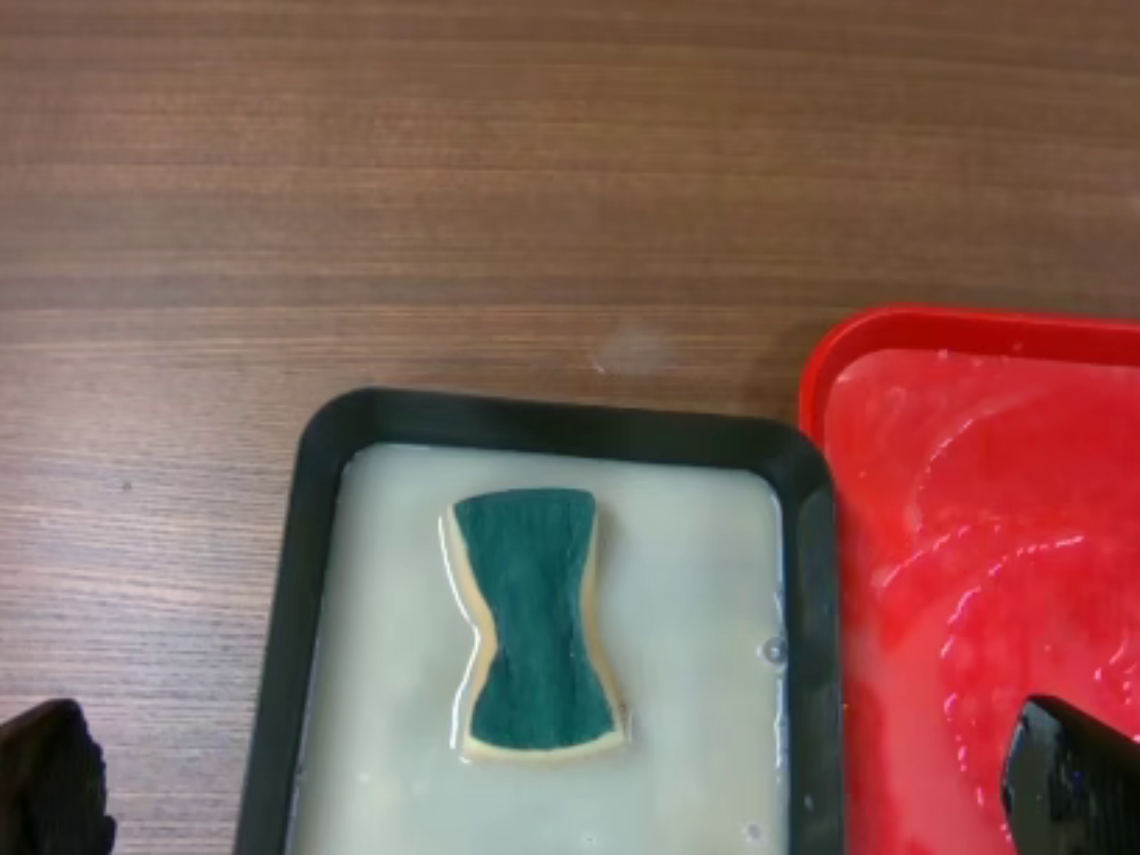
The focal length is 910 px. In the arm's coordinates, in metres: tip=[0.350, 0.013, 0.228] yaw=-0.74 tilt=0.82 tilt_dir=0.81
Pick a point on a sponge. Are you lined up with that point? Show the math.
Sponge: pixel (537, 713)
Spot straight below the gripper: (534, 763)
Error right in the picture ≈ 0.001 m
Error up in the picture ≈ 0.016 m
Picture right, in the arm's axes = (cos(yaw), sin(yaw)) = (cos(-0.74), sin(-0.74)) = (0.738, -0.674)
Picture up, in the arm's axes = (-sin(yaw), cos(yaw)) = (0.674, 0.738)
Move = error right * picture right + error up * picture up = 0.001 * (0.738, -0.674) + 0.016 * (0.674, 0.738) = (0.012, 0.011) m
Target = tip + move = (0.350, 0.013) + (0.012, 0.011) = (0.362, 0.024) m
Length of the move = sqrt(0.012^2 + 0.011^2) = 0.016 m
Lined up (within 0.02 m)? 0.016 < 0.02, so yes
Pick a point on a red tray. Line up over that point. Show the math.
Red tray: pixel (1116, 481)
Spot straight below the gripper: (534, 763)
Error right in the picture ≈ 0.231 m
Error up in the picture ≈ 0.108 m
Picture right, in the arm's axes = (cos(yaw), sin(yaw)) = (cos(-0.74), sin(-0.74)) = (0.738, -0.674)
Picture up, in the arm's axes = (-sin(yaw), cos(yaw)) = (0.674, 0.738)
Move = error right * picture right + error up * picture up = 0.231 * (0.738, -0.674) + 0.108 * (0.674, 0.738) = (0.243, -0.076) m
Target = tip + move = (0.350, 0.013) + (0.243, -0.076) = (0.593, -0.063) m
Length of the move = sqrt(0.243^2 + (-0.076)^2) = 0.255 m
Lined up to begin with (within 0.02 m)? 0.255 >= 0.02, so no
